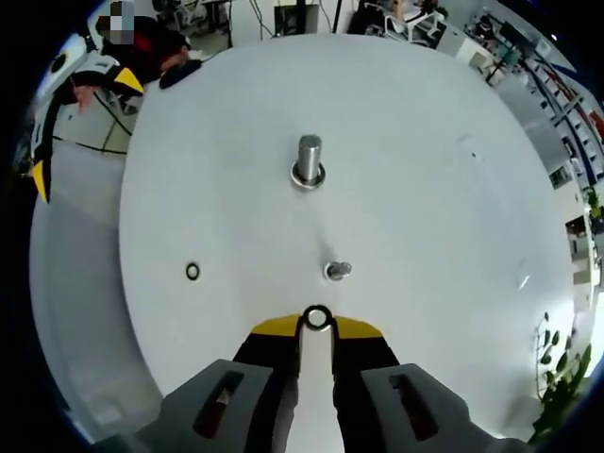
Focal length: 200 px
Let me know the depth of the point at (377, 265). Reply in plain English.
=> Seen from the camera, the point at (377, 265) lies at a depth of 196 mm.
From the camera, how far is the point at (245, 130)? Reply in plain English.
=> The depth of the point at (245, 130) is 235 mm.
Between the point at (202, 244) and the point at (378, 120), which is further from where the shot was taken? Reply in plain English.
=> Between the point at (378, 120) and the point at (202, 244), the object deeper in the scene is the point at (378, 120).
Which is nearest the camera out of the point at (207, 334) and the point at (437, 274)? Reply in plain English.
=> The nearer to the camera, of the point at (207, 334) and the point at (437, 274), is the point at (207, 334).
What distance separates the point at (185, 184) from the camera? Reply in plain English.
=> The range from the camera to the point at (185, 184) is 212 mm.
